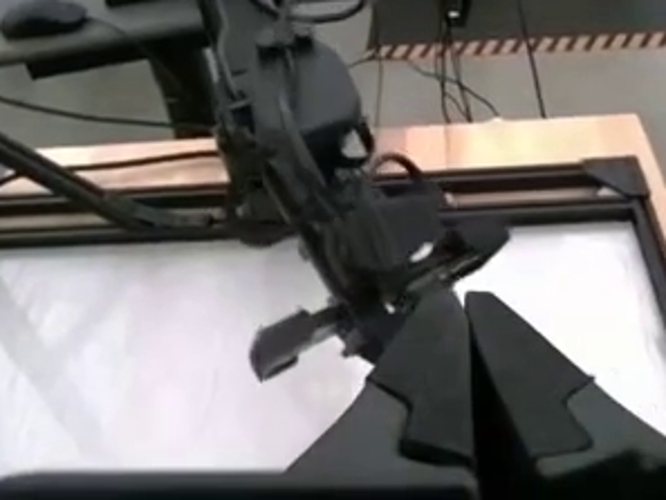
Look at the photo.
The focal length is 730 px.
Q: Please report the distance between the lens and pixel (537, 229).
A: approximately 0.724 meters
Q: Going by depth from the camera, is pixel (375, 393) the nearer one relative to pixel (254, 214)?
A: yes
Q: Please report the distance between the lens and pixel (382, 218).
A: approximately 0.429 meters
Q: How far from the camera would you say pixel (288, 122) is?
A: approximately 0.423 meters
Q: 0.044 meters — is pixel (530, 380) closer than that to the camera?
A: no
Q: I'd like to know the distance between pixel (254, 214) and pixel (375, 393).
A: approximately 0.694 meters
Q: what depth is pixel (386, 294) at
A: approximately 0.450 meters
